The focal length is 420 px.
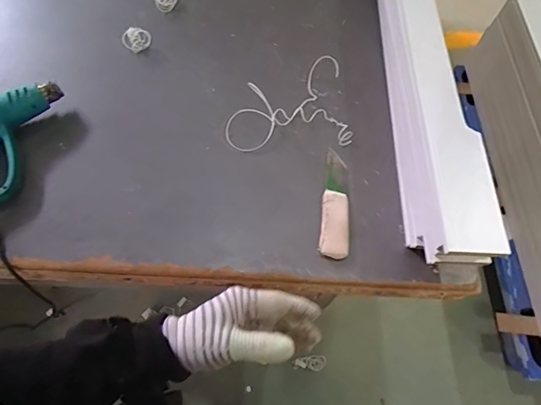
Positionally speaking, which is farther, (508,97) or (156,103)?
(508,97)

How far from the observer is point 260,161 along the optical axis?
749mm

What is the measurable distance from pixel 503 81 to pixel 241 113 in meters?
1.438

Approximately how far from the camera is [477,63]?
5.784 ft

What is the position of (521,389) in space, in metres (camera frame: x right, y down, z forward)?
(0.748, 0.561, 1.308)

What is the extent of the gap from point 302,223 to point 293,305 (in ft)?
1.178

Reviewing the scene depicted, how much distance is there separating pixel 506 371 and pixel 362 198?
1000 mm

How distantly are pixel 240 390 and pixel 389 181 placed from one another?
0.856 m

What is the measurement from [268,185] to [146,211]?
8.59 inches

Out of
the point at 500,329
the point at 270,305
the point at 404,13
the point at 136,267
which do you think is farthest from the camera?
the point at 500,329

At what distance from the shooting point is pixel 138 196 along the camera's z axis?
685mm

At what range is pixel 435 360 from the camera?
139.6 centimetres

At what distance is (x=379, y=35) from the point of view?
898 mm

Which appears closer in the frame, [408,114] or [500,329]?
[408,114]

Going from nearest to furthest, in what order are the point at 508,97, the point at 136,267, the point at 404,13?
the point at 136,267, the point at 404,13, the point at 508,97

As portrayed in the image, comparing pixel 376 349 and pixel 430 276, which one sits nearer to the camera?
pixel 430 276

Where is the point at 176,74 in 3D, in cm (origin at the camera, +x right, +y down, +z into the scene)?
(-18.8, -25.6, 82.7)

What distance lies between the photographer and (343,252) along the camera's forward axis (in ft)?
2.241

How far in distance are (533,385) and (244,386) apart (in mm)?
848

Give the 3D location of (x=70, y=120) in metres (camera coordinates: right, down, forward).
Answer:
(-0.364, -0.150, 0.741)

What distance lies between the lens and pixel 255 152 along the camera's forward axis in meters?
0.748

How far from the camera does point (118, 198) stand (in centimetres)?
67.6

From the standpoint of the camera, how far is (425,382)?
1.397m
